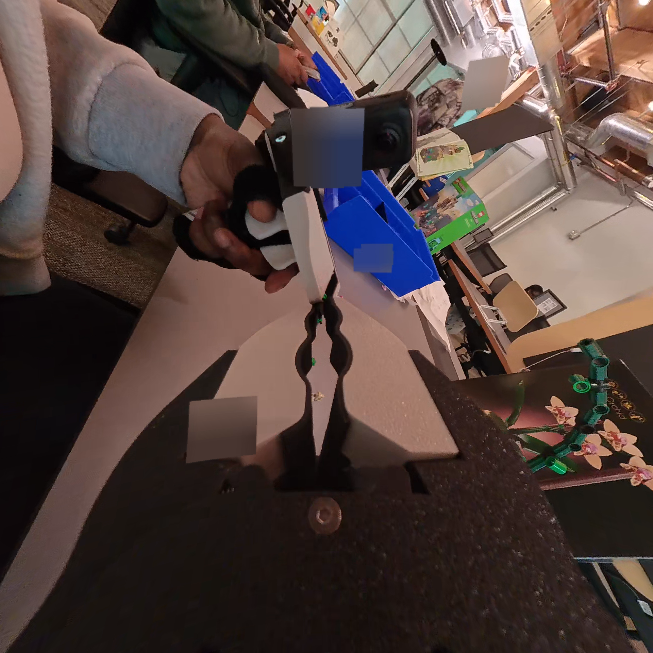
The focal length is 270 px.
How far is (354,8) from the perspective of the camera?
15.772 feet

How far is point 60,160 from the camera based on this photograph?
0.270m

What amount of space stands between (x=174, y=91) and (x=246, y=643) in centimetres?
27.2

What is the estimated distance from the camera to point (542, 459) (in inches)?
7.30

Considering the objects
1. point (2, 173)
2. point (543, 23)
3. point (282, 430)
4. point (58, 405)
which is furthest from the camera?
point (543, 23)

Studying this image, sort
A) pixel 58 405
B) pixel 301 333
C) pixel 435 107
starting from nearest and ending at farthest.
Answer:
pixel 301 333
pixel 58 405
pixel 435 107

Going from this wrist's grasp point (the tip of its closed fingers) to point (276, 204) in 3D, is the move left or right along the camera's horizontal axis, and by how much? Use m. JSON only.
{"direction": "left", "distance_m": 0.027}

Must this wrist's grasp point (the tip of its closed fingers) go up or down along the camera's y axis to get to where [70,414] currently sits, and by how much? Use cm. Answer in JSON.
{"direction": "down", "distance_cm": 9.0}

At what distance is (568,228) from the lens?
4.749 m

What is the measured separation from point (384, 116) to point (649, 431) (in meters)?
0.404

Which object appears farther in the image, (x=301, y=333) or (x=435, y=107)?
(x=435, y=107)

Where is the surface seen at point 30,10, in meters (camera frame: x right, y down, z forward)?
(-0.151, -0.161, 0.140)

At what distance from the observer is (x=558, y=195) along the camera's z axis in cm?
492.6

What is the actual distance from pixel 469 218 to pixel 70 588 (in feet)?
3.718

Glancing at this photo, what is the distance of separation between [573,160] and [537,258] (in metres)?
1.887

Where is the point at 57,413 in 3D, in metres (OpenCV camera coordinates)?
(-0.237, 0.077, 0.241)

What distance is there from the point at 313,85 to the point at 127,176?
1249 mm

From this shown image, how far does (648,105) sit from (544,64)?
1.489 metres

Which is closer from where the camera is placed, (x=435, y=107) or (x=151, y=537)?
(x=151, y=537)

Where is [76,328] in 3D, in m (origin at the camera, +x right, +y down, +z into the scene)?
(-0.256, 0.002, 0.280)

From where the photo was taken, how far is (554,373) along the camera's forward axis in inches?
13.81

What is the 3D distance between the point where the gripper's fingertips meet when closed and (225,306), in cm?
16.4

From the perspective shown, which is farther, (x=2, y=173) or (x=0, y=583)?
(x=2, y=173)

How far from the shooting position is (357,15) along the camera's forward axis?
15.986ft

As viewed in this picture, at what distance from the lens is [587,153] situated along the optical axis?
14.006 ft

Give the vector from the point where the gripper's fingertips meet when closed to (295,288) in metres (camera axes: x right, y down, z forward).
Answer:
(-0.041, -0.042, 0.234)

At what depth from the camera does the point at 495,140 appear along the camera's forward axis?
102.2cm
